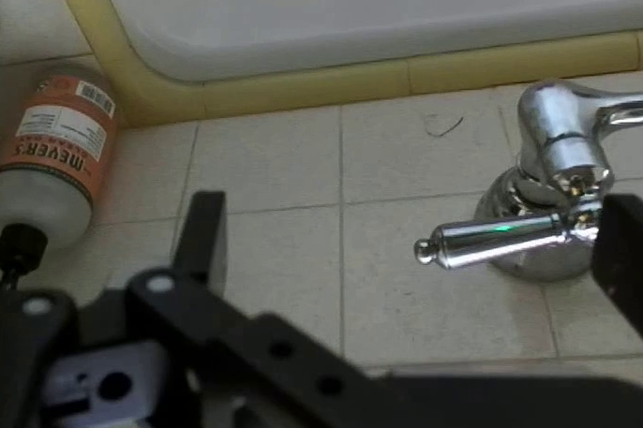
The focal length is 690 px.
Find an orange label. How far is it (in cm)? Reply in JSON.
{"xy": [62, 143], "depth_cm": 43.3}
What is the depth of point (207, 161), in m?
0.49
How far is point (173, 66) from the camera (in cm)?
51.4
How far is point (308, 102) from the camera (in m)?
0.51
